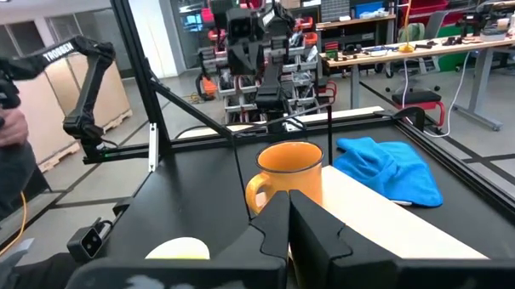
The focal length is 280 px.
Measured along the approach axis, the fingertips are short of the yellow mug near <289, 161> by 0.342 m.
The lateral move that lines the hand up with the yellow mug near <289, 161> is 0.036 m right.
